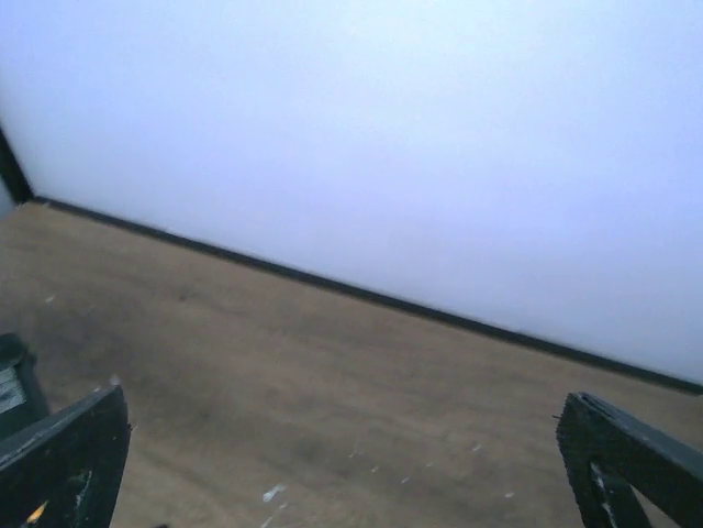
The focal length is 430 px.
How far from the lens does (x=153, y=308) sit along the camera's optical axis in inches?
23.29

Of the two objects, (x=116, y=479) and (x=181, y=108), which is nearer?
(x=116, y=479)

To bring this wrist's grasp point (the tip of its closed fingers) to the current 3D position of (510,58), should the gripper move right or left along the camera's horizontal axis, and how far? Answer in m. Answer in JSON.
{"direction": "right", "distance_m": 0.152}

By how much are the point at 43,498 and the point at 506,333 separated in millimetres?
615

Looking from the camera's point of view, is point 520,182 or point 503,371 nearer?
point 520,182

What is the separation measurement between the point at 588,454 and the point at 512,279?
51.6 centimetres

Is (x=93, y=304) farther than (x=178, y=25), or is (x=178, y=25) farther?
(x=93, y=304)

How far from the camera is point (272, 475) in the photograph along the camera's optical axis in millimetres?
439

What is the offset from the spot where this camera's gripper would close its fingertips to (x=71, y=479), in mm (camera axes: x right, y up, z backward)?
(-52, -4, 19)

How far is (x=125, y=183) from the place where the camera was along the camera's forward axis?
682 mm

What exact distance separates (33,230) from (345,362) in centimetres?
56.4

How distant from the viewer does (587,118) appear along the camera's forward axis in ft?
1.373

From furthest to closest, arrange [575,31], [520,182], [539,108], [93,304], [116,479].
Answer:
[93,304] → [520,182] → [539,108] → [575,31] → [116,479]

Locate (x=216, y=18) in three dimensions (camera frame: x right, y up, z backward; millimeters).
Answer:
(-144, 268, -463)

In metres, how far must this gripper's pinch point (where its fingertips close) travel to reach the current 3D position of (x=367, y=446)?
0.409

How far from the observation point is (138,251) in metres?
0.675

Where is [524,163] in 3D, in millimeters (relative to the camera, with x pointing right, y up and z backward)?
(191, 110, -466)

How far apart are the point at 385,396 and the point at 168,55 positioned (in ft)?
1.595

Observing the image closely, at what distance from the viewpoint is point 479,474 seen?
0.453 metres

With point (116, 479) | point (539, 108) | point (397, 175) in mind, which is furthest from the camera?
point (397, 175)

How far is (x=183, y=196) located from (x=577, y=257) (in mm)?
558

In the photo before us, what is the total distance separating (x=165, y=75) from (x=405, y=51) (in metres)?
0.305

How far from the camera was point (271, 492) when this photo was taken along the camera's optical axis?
16.79 inches

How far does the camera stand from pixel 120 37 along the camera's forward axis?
517 mm

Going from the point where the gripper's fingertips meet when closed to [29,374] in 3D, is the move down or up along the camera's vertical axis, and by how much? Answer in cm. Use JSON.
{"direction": "down", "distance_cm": 4.9}

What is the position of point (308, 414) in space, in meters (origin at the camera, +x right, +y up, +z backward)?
(-0.048, -0.173, -0.493)

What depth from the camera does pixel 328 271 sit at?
2.164 ft
